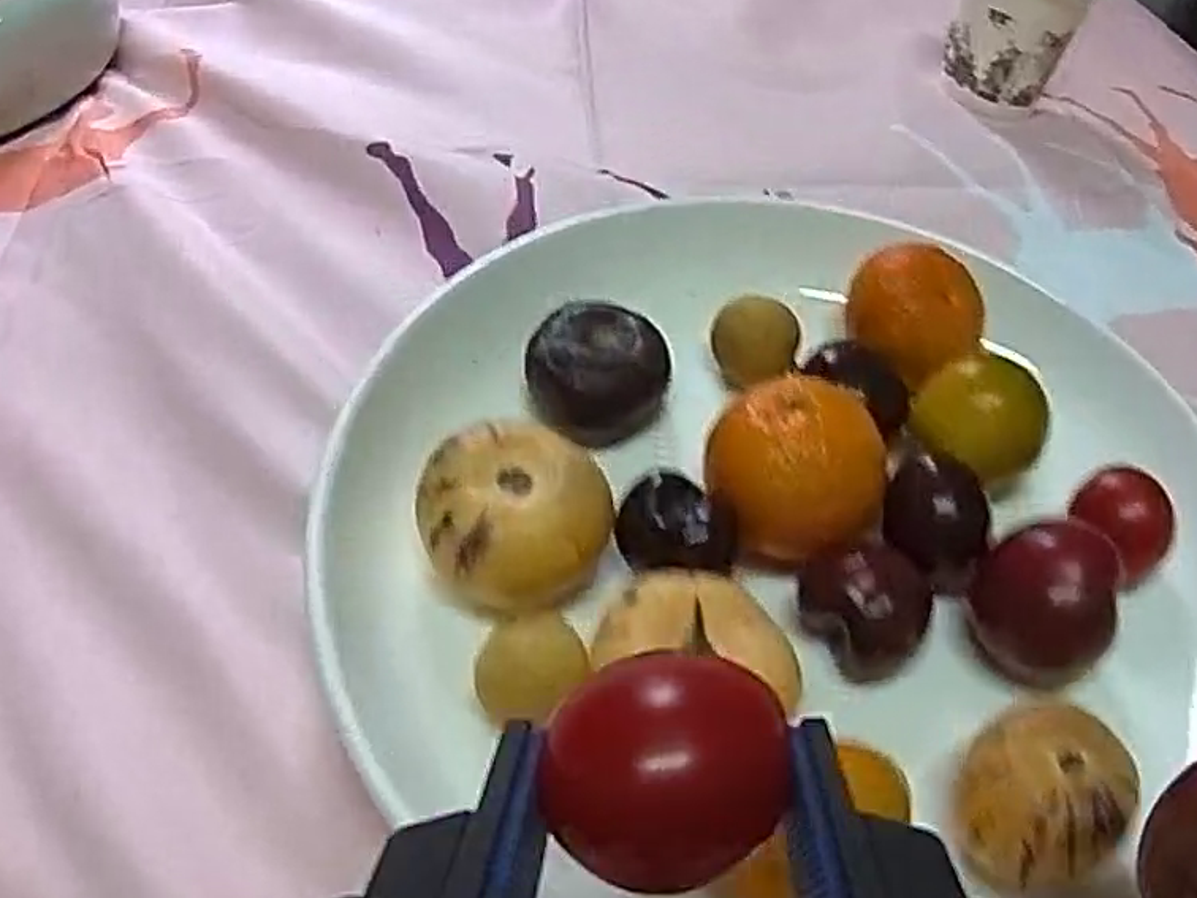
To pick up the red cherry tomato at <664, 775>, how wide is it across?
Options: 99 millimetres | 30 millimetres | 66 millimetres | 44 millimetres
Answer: 30 millimetres
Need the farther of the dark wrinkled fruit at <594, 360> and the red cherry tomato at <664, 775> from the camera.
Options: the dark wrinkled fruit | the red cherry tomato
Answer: the dark wrinkled fruit
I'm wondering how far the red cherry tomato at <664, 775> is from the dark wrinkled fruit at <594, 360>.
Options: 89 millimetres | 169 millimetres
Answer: 169 millimetres
